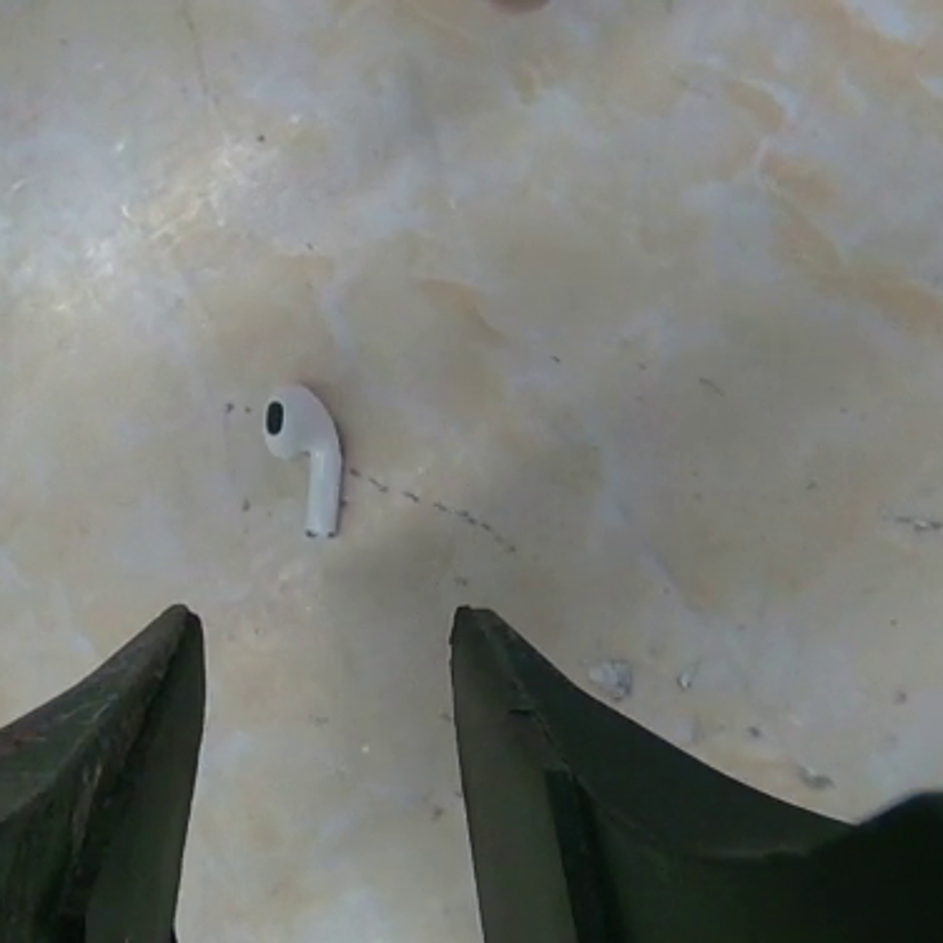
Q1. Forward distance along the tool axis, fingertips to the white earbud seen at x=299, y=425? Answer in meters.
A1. 0.059 m or so.

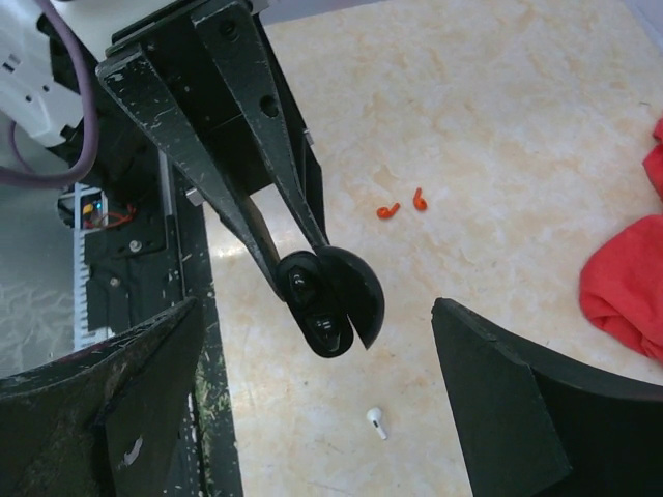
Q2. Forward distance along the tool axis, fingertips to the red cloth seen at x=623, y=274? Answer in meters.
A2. 0.186 m or so.

